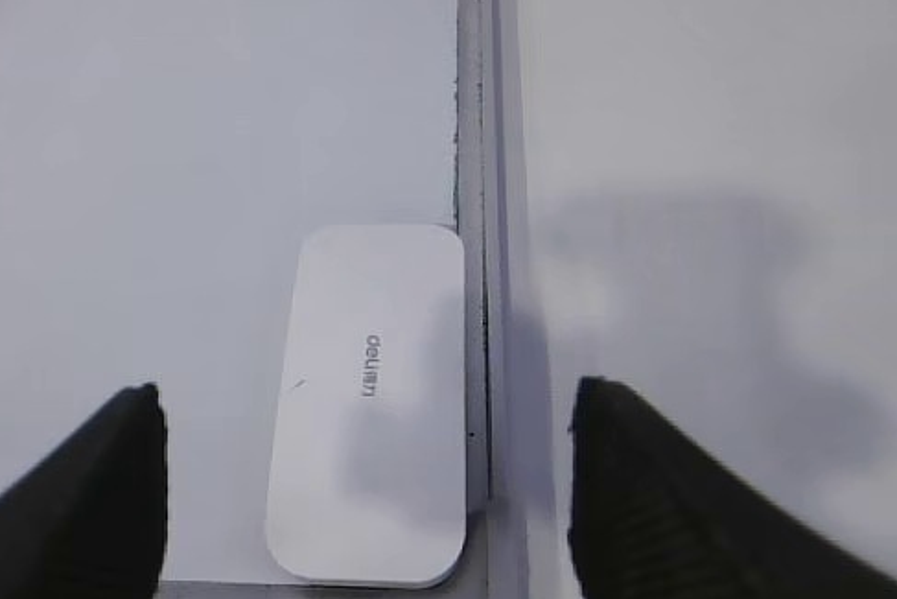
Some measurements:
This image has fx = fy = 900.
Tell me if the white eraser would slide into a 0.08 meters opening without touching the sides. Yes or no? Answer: Yes.
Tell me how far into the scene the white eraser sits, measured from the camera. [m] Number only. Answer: 0.299
